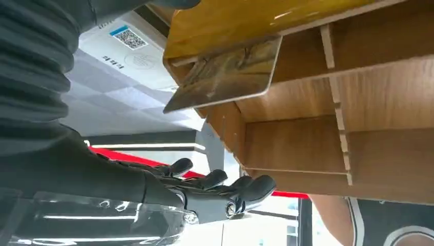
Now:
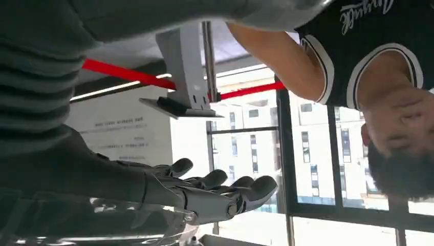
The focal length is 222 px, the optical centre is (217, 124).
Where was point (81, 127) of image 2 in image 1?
hidden
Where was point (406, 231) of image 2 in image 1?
out of view
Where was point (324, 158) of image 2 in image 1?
out of view
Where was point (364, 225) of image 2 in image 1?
out of view
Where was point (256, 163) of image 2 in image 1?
out of view
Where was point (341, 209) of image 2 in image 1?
out of view
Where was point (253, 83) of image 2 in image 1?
hidden
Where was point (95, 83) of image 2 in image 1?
[123, 136]
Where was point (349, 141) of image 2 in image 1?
out of view
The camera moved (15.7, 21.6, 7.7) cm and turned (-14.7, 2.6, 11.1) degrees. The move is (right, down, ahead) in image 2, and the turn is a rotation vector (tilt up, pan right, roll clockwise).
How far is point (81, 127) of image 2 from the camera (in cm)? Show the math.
Match in image 1: hidden, so can't triangulate
Depth ≈ 328.4 cm
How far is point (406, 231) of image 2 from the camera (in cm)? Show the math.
Match in image 1: out of view, so can't triangulate
Depth ≈ 242.3 cm
